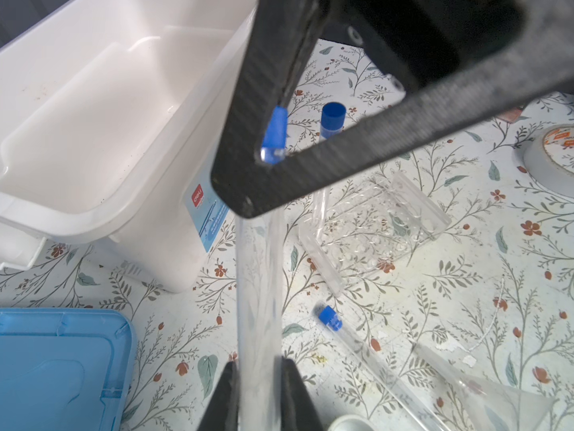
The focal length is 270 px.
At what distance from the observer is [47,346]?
0.810 ft

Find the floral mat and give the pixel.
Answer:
[496,313]

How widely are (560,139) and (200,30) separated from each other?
18.75 inches

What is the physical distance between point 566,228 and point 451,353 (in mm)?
193

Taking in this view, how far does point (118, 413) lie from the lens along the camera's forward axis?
8.47 inches

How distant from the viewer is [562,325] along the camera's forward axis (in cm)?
27.0

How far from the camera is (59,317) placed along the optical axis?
0.261m

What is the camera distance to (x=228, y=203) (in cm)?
7.2

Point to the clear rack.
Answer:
(381, 222)

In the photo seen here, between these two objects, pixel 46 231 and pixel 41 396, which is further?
pixel 41 396

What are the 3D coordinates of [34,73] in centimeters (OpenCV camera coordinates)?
(-26.1, -13.7, 25.3)

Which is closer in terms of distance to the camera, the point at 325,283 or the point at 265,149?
the point at 265,149

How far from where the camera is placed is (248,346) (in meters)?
0.085

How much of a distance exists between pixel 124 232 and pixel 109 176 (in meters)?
0.256

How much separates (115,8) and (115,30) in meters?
0.022

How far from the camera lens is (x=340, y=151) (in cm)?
6.2

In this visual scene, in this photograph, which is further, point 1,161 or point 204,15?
point 204,15

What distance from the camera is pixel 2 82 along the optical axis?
23.0 centimetres

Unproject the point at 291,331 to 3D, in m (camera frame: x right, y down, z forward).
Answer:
(0.003, 0.107, 0.265)

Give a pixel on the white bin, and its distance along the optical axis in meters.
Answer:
[83,213], 0.130 meters

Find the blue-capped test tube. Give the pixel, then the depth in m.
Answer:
[258, 280], 0.086 m
